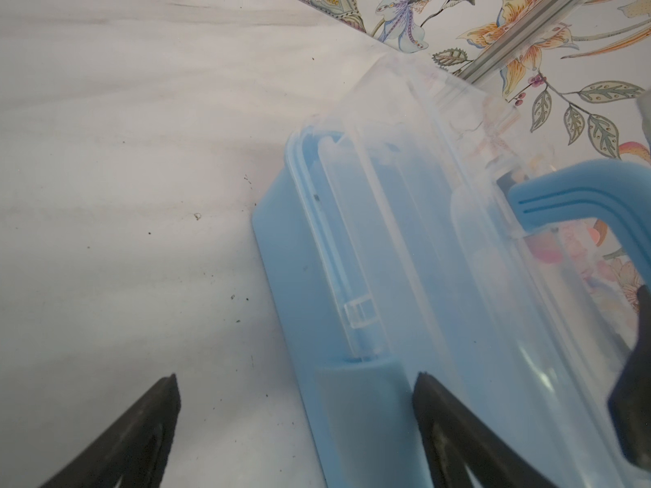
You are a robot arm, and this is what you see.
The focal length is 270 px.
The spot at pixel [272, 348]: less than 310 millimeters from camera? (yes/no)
Yes
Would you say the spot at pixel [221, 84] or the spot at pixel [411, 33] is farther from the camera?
The spot at pixel [411, 33]
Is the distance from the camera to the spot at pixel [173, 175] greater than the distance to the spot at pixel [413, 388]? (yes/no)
Yes
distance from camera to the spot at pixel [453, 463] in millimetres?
Approximately 85 millimeters
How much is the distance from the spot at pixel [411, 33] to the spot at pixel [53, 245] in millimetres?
Approximately 610 millimeters
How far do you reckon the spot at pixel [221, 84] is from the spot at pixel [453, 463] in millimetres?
Approximately 253 millimeters
